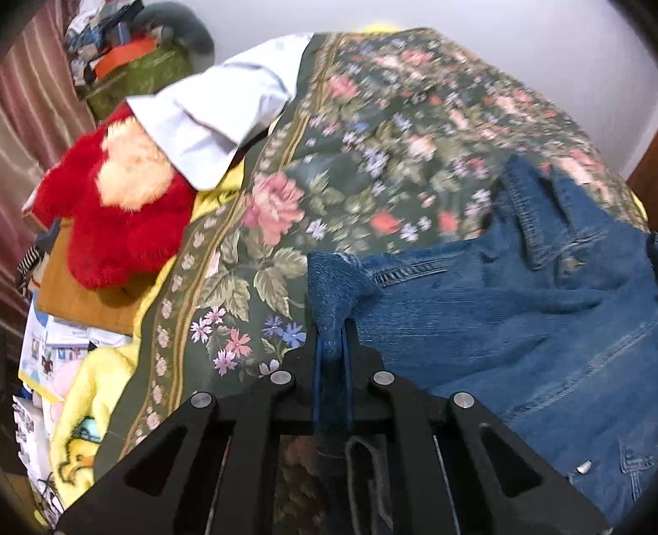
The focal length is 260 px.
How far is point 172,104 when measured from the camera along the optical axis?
0.255 meters

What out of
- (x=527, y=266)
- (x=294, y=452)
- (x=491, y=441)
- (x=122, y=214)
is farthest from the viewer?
(x=122, y=214)

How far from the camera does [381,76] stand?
0.319 metres

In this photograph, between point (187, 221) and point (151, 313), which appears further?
point (187, 221)

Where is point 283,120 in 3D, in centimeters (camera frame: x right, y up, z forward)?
(-5.8, 18.4, 28.5)

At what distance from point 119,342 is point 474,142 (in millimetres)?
473

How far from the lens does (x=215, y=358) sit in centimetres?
12.6

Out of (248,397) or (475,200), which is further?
(475,200)

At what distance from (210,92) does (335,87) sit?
0.607ft

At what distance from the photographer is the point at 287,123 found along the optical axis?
0.901 ft

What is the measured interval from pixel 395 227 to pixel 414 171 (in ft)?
0.211

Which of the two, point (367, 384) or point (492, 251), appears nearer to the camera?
point (367, 384)

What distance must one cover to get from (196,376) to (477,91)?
22.66 inches

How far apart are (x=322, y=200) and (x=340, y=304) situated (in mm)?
102

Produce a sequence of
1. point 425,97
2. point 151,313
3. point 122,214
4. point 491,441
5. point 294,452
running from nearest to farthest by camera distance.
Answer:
point 491,441 < point 294,452 < point 151,313 < point 122,214 < point 425,97

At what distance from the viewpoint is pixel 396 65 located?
1.117ft

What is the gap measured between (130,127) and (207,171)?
0.440 feet

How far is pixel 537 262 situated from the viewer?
16.8cm

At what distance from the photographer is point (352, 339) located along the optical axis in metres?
0.104

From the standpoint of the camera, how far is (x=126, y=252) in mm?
209

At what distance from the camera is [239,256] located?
161 mm

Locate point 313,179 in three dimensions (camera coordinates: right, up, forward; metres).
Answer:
(-0.012, 0.070, 0.198)

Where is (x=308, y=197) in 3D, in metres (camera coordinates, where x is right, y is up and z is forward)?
(-0.015, 0.054, 0.195)
